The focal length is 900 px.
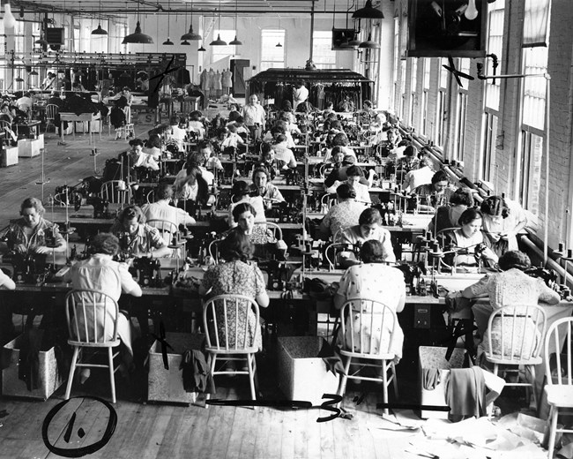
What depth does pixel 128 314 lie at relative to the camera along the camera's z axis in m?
6.19

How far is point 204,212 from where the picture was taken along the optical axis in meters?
9.72

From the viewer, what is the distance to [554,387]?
5.21 meters

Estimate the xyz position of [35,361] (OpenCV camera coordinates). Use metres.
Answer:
(-1.67, 0.88, 5.96)

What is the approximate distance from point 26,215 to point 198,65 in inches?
1272

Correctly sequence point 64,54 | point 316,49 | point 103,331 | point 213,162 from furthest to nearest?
1. point 316,49
2. point 64,54
3. point 213,162
4. point 103,331

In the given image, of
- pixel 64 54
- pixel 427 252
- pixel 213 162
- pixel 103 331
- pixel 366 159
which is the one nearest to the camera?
pixel 103 331

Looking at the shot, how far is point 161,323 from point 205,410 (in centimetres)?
122

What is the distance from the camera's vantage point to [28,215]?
7.80 m

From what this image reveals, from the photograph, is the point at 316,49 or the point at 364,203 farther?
the point at 316,49

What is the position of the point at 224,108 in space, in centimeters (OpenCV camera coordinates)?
(-223, -436, 3219)

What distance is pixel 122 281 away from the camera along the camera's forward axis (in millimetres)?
6047

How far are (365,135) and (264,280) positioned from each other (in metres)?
12.9

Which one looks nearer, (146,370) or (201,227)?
(146,370)

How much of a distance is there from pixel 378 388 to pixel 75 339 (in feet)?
7.09

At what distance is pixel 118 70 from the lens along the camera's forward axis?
28844 mm

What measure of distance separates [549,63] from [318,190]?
3738 millimetres

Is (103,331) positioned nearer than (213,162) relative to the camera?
Yes

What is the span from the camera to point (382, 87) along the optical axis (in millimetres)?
26547

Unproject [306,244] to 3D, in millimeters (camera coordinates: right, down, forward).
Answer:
(173, 135, 7832)

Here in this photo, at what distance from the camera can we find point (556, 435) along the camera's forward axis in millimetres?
5355

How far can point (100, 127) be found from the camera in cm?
2422

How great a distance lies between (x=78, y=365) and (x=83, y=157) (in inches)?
570
